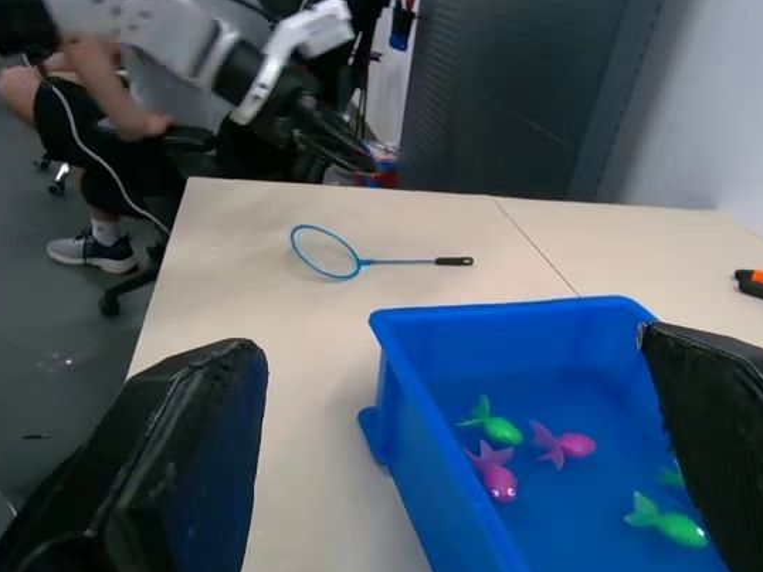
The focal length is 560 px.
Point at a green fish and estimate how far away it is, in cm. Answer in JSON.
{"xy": [498, 429], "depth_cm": 33.6}
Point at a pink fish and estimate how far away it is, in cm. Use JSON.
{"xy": [498, 481], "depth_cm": 30.6}
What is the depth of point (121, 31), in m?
0.389
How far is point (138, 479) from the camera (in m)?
0.057
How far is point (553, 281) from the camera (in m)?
0.571
